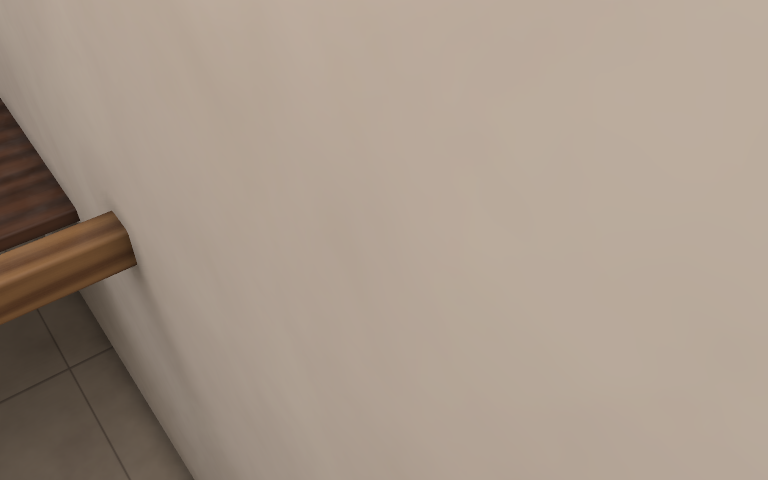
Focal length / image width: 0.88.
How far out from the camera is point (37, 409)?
1436 millimetres

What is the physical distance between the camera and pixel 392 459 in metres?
0.405

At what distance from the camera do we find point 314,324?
41.6cm

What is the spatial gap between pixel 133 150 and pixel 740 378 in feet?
1.797

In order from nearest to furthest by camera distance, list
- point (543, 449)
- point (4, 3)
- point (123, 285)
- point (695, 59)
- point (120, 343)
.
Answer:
point (695, 59)
point (543, 449)
point (4, 3)
point (123, 285)
point (120, 343)

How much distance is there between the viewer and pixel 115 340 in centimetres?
145.5

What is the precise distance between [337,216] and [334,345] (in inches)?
4.20

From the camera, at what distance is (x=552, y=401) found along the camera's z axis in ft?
0.812

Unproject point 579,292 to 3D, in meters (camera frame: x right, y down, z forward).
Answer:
(0.061, 0.016, 0.211)

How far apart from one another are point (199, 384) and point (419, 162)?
666 mm

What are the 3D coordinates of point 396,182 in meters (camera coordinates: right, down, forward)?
(0.005, -0.023, 0.271)

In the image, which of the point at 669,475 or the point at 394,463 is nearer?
the point at 669,475

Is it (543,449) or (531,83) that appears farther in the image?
(543,449)

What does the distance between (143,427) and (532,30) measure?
1.422 metres

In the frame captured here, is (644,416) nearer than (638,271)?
No

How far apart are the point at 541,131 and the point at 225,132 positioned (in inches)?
9.90

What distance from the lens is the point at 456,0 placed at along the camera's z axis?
0.202m

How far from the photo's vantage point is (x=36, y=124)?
1.045 metres

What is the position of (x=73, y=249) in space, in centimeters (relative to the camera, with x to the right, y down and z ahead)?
(-35.5, 1.1, 77.3)

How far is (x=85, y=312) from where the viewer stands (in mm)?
1627

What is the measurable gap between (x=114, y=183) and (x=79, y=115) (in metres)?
0.084

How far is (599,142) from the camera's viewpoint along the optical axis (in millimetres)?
181

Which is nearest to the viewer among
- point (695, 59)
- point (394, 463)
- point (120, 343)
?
point (695, 59)
